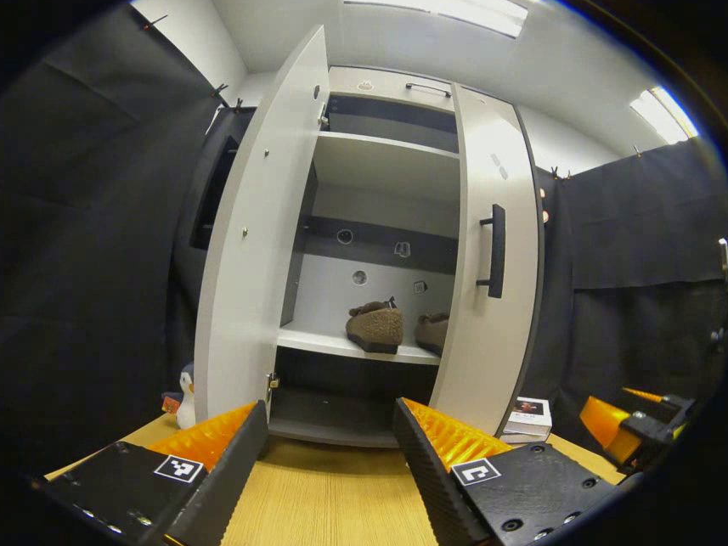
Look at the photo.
- quick check: the surface at <384, 427> or the surface at <158, 389> closer to cam? Use a full sentence.
- Weighing the surface at <384, 427> against the surface at <158, 389> for camera distance, the nearer is the surface at <384, 427>.
- How far are the surface at <158, 389> and the surface at <335, 211> from each other? No need to be exact. Use a full sentence.
- Measured in 3D, the distance from the surface at <158, 389> to the surface at <335, 211> is 94cm.
- which one closer to camera, the surface at <153, 413> or the surface at <571, 314>? Use a full sentence.
- Checking the surface at <153, 413> against the surface at <571, 314>, the one with less depth is the surface at <153, 413>.
